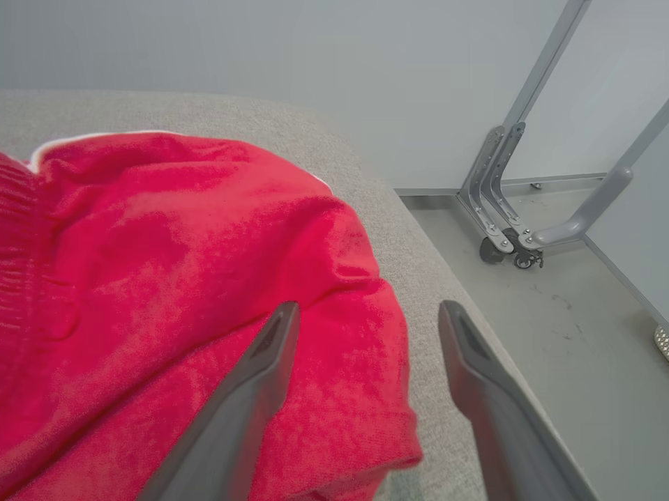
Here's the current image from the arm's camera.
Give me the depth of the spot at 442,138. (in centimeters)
73 cm
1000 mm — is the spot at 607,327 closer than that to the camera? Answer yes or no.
yes
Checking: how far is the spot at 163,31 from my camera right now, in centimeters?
49 cm
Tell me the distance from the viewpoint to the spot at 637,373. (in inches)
23 in
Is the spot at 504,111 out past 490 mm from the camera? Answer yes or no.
yes
